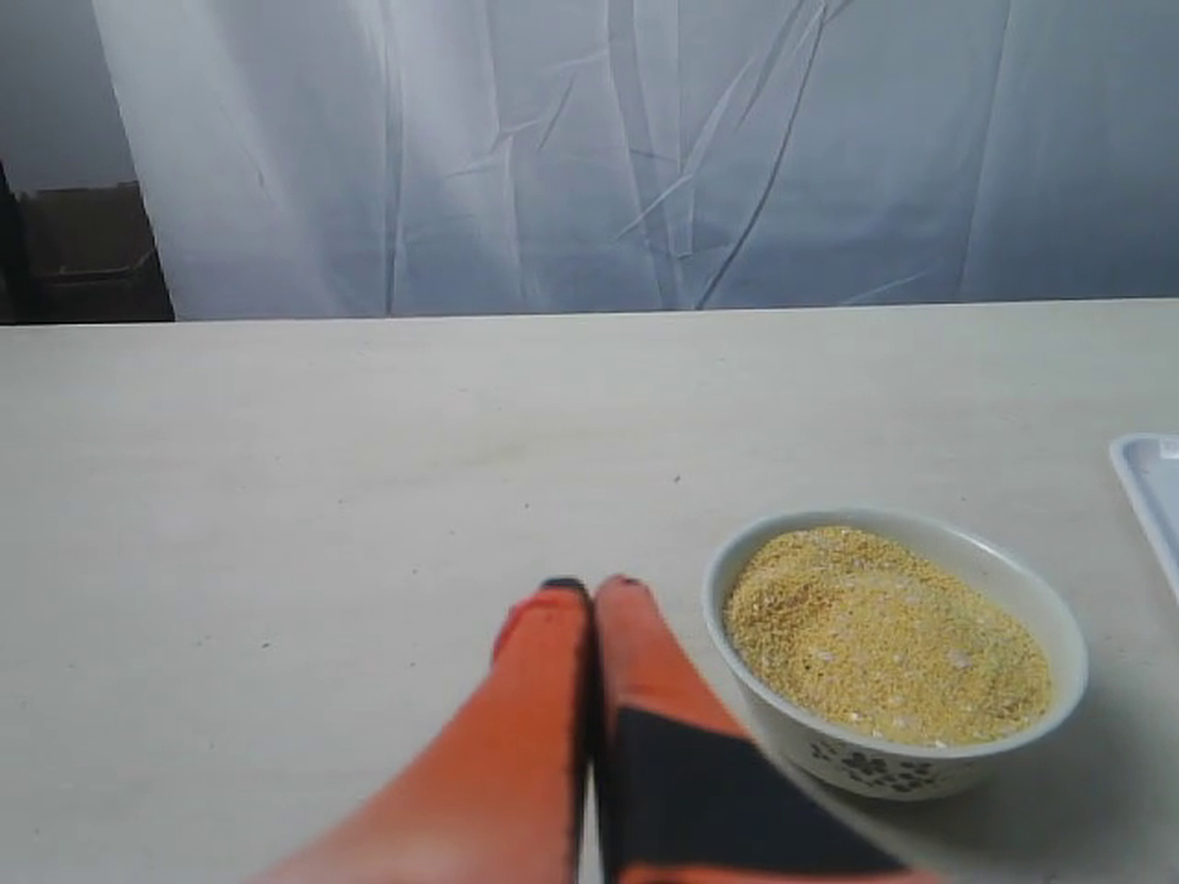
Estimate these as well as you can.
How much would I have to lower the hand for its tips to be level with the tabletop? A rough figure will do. 190 mm
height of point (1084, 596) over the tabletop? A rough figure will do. 0 mm
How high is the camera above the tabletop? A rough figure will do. 276 mm
